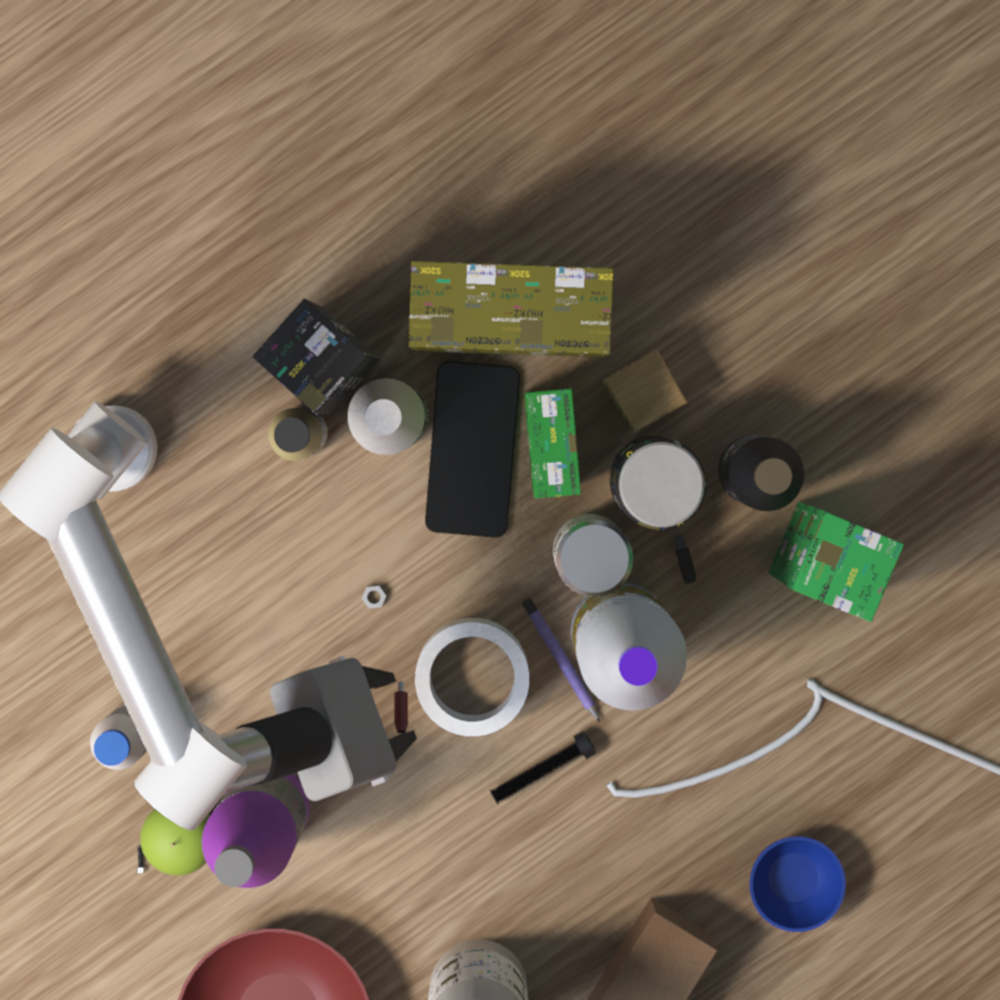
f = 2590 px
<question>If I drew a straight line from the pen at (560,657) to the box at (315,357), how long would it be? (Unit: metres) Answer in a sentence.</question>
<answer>They're about 0.39 m apart.</answer>
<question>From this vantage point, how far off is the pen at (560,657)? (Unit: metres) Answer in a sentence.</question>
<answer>The camera is 2.33 m from the pen at (560,657).</answer>
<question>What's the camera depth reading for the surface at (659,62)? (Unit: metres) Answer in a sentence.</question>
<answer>It's about 2.31 m away.</answer>
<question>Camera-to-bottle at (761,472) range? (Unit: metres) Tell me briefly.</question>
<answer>About 2.16 m from the camera.</answer>
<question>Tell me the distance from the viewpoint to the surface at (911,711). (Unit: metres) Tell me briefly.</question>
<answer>Close to 2.34 m.</answer>
